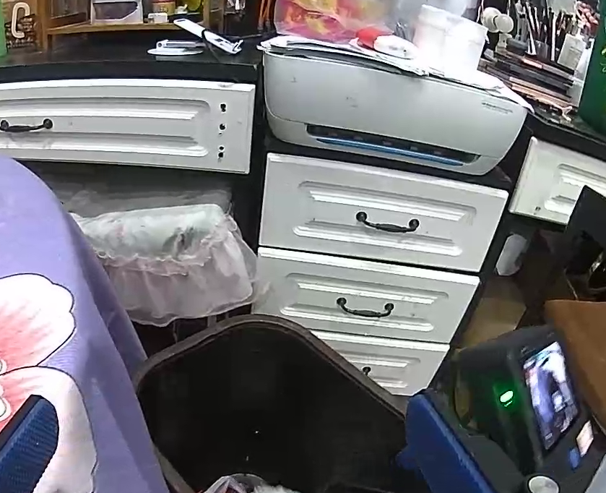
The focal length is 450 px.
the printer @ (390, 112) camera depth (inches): 24.4
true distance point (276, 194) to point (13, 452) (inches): 26.4
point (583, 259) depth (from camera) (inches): 44.6
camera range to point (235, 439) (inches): 21.3
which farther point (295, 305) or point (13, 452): point (295, 305)
